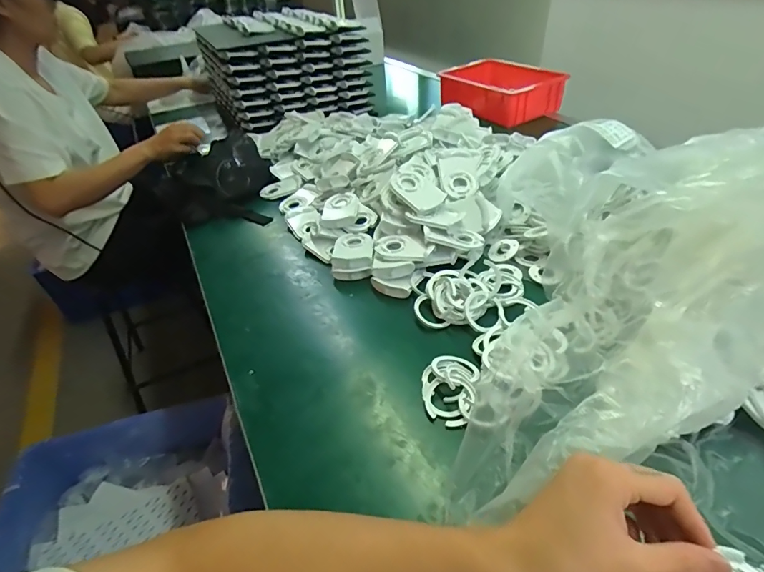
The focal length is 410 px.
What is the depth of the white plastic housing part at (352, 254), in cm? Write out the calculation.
Edge pixels: (352, 233), (352, 280)
True size ≈ 7.0 cm
Size in pixels = 280 - 233 = 47 px
Distance from the camera = focal length * true size / size in pixels = 410 * 7.0 / 47 = 61.1 cm
